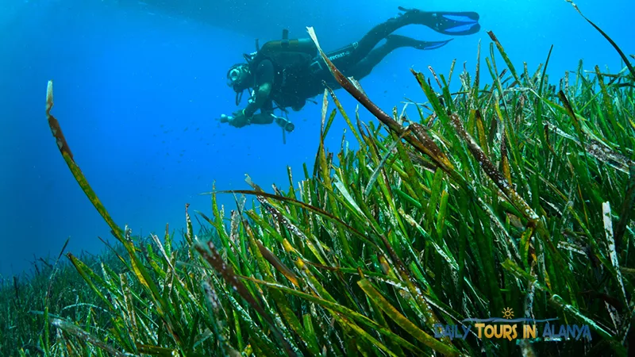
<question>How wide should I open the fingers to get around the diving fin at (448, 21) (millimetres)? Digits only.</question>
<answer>169</answer>
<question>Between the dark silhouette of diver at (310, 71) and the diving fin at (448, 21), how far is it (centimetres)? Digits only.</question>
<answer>129</answer>
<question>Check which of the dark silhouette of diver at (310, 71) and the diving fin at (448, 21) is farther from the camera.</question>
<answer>diving fin</answer>
